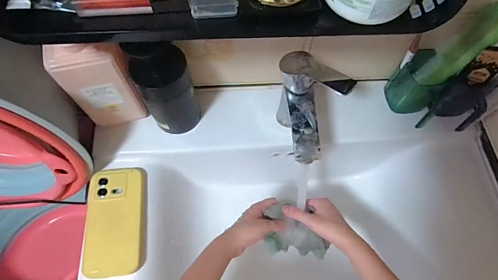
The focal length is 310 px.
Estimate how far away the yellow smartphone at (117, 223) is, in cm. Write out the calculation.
Edges: (116, 168), (112, 277)
Real size across the view ≈ 17.5 cm
Size in the image = √((116 - 112)² + (277 - 168)²) = 109 px
Depth = focal length × real size / size in the image = 310 × 17.5 / 109 = 49.8 cm
